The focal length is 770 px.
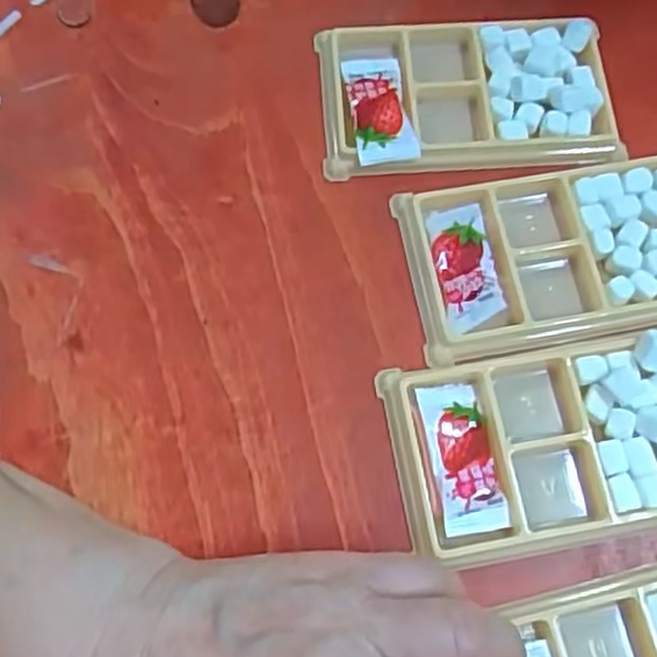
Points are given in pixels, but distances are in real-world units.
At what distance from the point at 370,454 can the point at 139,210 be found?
14.8 centimetres

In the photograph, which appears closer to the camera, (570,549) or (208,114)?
(570,549)

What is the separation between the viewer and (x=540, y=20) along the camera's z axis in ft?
1.167

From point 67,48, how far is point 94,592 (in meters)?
0.253

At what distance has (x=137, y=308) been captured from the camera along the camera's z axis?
0.329m

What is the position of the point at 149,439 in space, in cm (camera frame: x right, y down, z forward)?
(-7.1, 4.3, 31.3)

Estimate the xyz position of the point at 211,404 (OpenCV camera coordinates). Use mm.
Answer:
(-47, 30, 317)

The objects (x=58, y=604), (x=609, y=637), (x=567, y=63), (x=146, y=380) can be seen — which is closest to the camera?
(x=58, y=604)

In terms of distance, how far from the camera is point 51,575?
0.846ft

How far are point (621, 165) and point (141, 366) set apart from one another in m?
0.226

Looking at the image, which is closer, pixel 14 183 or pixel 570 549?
pixel 570 549

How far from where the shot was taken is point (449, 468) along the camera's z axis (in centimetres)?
29.7

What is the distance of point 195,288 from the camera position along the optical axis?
0.335 meters

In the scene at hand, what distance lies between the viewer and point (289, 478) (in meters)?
0.309

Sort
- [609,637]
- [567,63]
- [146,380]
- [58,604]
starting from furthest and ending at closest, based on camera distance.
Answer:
[567,63], [146,380], [609,637], [58,604]

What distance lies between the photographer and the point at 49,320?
32.9 cm

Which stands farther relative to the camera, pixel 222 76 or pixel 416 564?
pixel 222 76

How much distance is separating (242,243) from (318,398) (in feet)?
0.253

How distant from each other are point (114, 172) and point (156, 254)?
1.85 inches

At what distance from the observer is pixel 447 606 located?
0.244 m

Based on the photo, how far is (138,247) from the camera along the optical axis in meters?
0.336

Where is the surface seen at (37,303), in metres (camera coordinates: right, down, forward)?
(-0.123, -0.011, 0.332)

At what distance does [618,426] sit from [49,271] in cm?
24.4
